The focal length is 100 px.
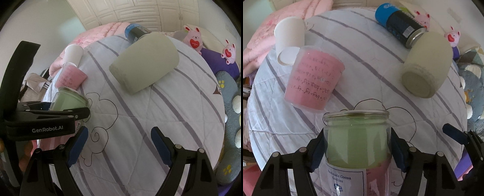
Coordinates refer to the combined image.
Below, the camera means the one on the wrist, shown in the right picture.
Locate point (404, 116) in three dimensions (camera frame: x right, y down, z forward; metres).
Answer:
(0.061, 0.026, 0.139)

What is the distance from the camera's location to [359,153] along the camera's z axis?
6.6 cm

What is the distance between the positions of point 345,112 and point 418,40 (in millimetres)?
159

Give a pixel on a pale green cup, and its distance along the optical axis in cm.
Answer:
(425, 68), 10.3 cm

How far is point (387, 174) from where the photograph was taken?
7.0 centimetres

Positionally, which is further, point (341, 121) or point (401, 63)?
point (401, 63)

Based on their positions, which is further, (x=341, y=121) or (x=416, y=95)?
(x=416, y=95)

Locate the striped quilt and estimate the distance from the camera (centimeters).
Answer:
(359, 43), 17.4 centimeters

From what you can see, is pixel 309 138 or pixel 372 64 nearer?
pixel 309 138

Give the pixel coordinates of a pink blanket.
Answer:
(263, 35)

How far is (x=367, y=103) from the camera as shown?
0.461 feet

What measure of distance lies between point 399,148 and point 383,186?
38 mm

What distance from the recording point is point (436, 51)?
10.7 cm

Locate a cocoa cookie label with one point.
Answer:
(348,184)

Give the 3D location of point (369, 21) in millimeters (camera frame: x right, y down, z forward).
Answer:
(18, -189, 201)

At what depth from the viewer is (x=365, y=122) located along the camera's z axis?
75 millimetres

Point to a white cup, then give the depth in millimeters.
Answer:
(290, 38), 111 millimeters

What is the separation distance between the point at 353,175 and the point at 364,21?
28.5 cm

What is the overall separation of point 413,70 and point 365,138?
0.320 ft

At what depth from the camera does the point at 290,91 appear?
0.290ft

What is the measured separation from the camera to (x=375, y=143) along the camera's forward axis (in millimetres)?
72

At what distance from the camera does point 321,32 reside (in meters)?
0.179
